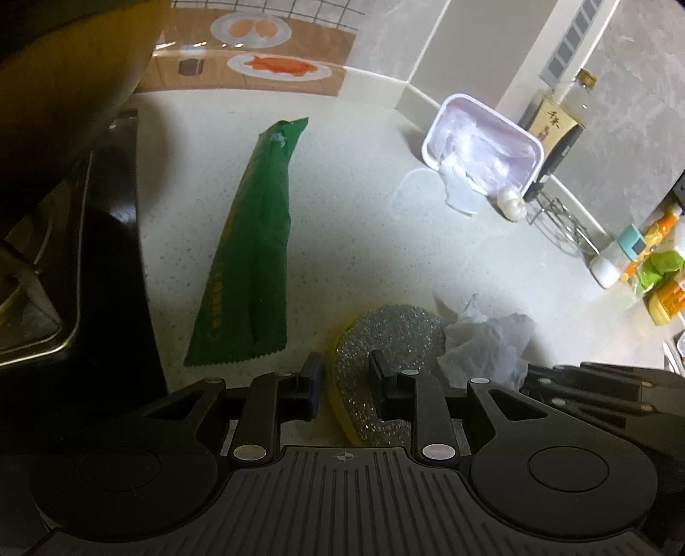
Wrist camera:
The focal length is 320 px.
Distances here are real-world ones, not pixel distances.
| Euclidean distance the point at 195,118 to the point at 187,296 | 0.24 metres. |
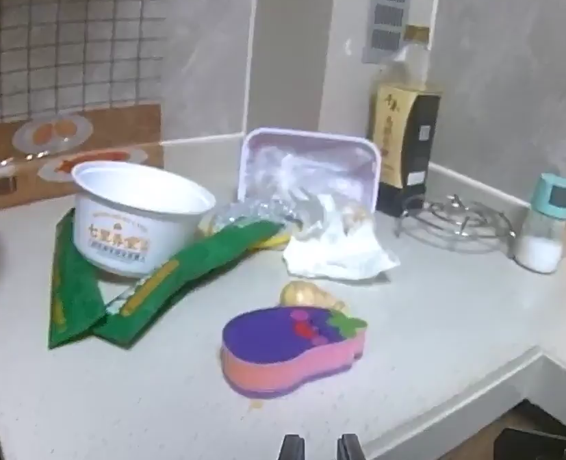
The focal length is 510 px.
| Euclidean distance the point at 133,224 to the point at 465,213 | 0.47 metres. |
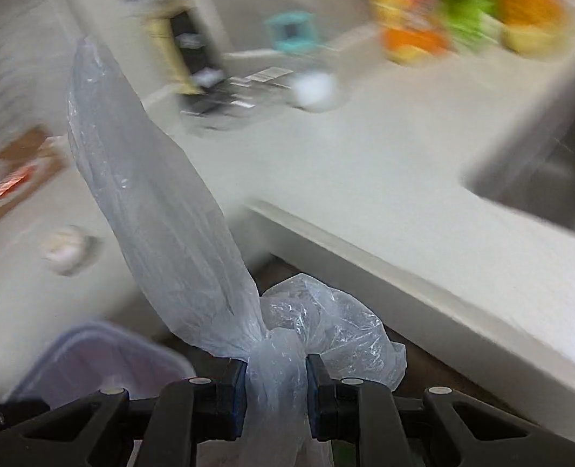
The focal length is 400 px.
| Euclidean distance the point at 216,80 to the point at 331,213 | 0.40 metres. |
